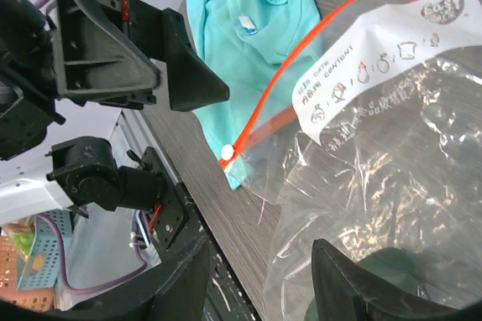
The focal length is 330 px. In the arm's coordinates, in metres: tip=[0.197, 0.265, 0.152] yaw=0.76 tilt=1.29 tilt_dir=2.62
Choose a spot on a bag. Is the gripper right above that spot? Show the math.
Bag: at (400, 148)
Going straight down, the gripper lands at: (379, 265)
Gap right in the image ≈ 0.019 m
Gap up in the image ≈ 0.090 m
Image right, in the arm's axes = (cos(yaw), sin(yaw)) = (cos(0.76), sin(0.76)) = (0.725, 0.689)
Image up, in the arm's axes = (-sin(yaw), cos(yaw)) = (-0.689, 0.725)
Move = gap right × image right + gap up × image up = 0.019 × (0.725, 0.689) + 0.090 × (-0.689, 0.725) = (-0.048, 0.078) m
Target = tip + move = (0.197, 0.265) + (-0.048, 0.078) = (0.149, 0.343) m
Length of the move = √((-0.048)² + 0.078²) = 0.092 m
Lined up (within 0.02 m)? 0.092 ≥ 0.02, so no
